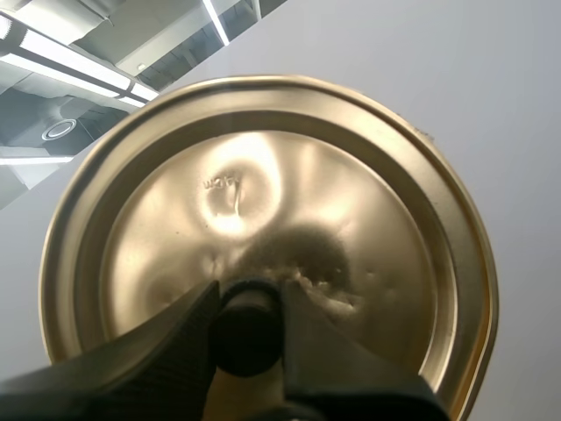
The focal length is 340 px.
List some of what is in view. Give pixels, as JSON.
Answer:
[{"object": "lid", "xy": [351, 202]}]

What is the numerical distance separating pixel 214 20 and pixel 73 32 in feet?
2.48

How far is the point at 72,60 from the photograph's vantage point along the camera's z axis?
1560 mm

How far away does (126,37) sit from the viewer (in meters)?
1.83

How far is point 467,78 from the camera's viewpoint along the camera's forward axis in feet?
0.92

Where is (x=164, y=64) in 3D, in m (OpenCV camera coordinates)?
(-0.747, -0.886, 2.064)

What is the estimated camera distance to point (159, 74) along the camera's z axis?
6.781ft

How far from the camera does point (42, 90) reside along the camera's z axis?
5.977 ft

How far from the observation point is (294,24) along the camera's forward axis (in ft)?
0.95

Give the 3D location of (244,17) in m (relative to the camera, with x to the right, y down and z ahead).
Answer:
(-0.264, -1.213, 2.140)

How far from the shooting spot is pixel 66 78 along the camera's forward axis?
1.62m

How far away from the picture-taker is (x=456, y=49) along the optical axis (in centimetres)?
28.6

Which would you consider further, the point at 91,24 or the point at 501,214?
the point at 91,24

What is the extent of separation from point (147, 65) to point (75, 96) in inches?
17.67

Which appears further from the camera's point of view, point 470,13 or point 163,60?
point 163,60

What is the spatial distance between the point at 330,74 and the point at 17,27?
1.64m

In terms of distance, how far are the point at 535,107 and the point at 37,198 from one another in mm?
432

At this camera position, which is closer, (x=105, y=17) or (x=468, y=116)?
(x=468, y=116)
